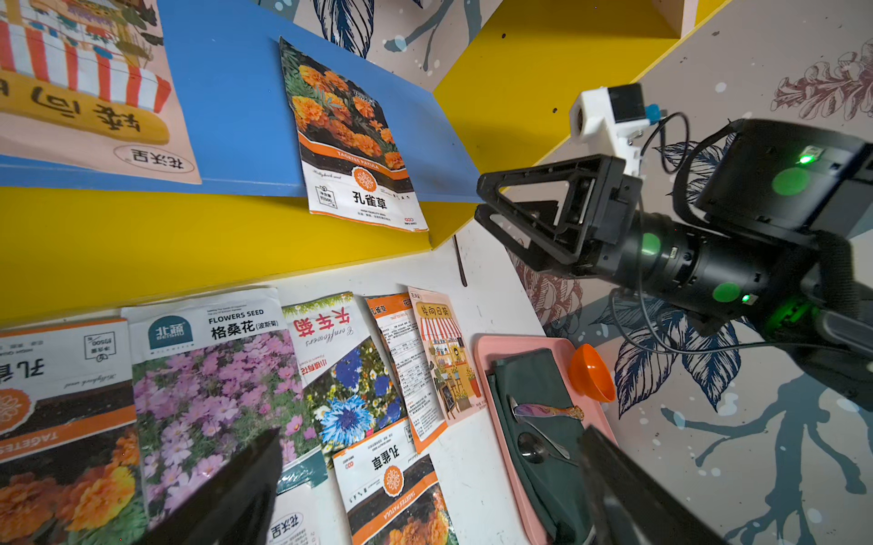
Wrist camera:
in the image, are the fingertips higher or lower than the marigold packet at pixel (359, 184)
lower
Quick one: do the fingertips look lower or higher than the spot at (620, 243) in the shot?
lower
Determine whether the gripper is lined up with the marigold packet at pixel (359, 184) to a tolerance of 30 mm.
no
